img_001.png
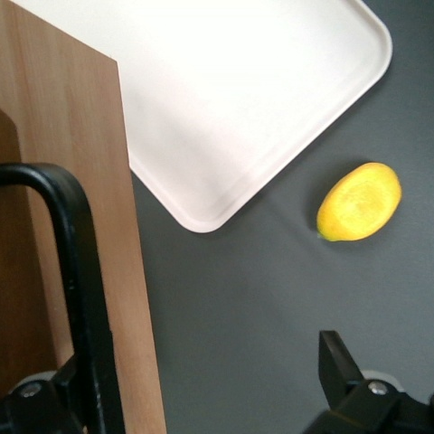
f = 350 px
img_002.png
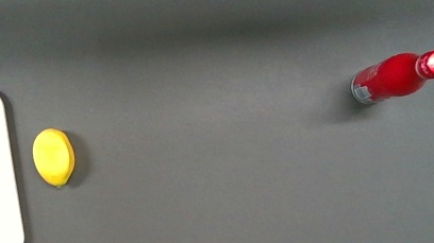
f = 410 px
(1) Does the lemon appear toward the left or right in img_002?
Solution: left
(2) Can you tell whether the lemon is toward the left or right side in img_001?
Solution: right
